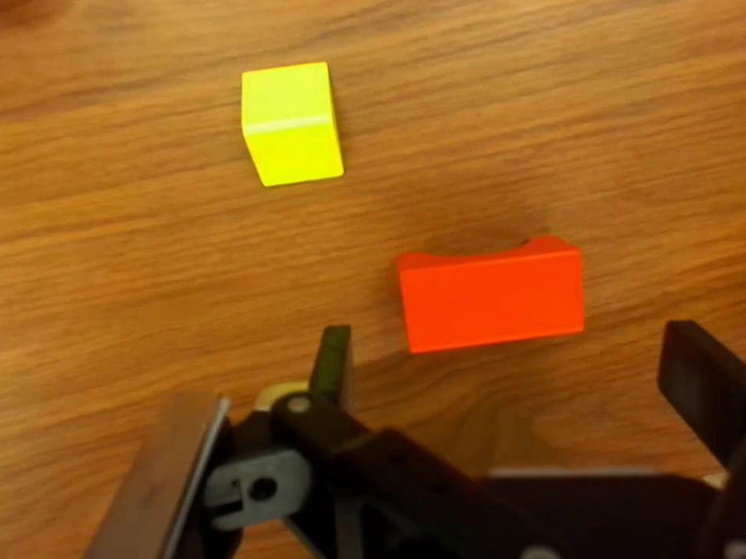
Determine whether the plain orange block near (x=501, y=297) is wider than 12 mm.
Yes.
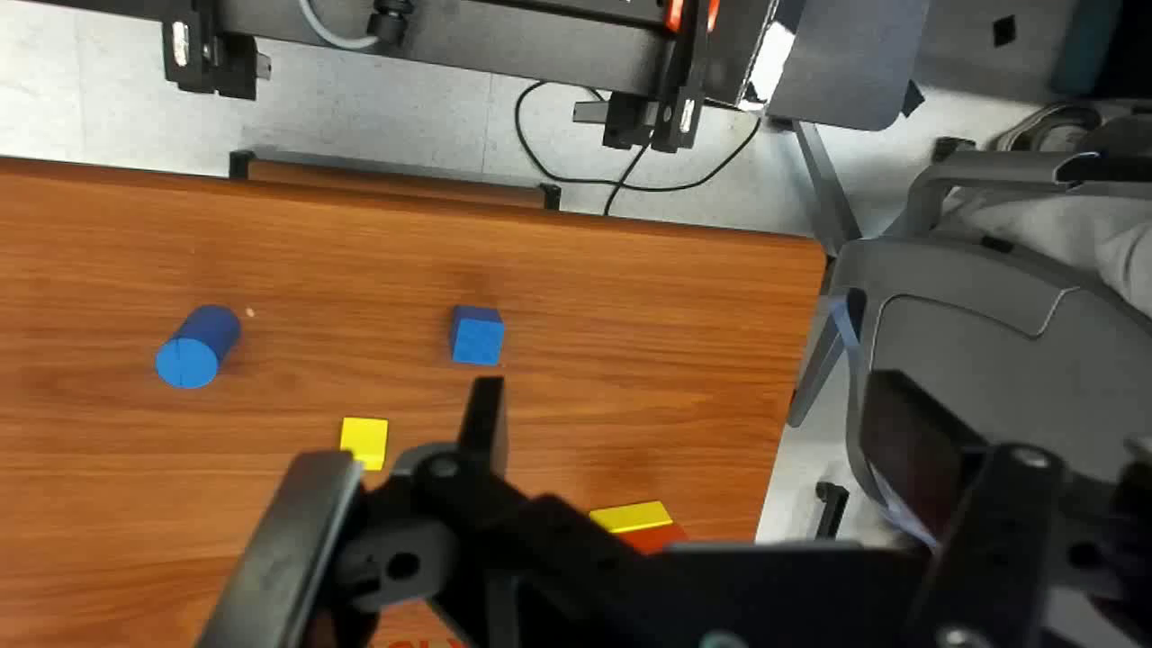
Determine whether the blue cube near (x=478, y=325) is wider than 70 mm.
No.
